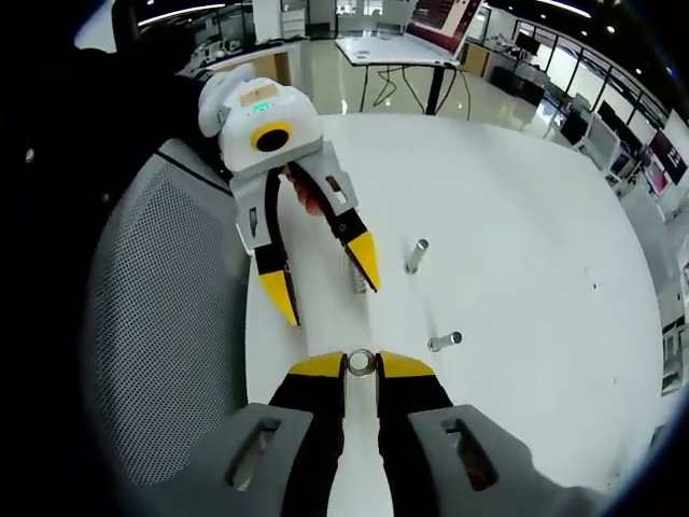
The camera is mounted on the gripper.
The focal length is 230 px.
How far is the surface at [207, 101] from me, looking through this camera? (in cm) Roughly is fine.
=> ~10 cm
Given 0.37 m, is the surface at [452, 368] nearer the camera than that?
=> yes
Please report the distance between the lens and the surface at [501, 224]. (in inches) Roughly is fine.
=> ~12 in
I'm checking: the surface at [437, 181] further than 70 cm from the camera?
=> no
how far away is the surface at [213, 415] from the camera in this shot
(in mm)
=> ~165 mm
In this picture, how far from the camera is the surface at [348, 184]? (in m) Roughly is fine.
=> ~0.18 m
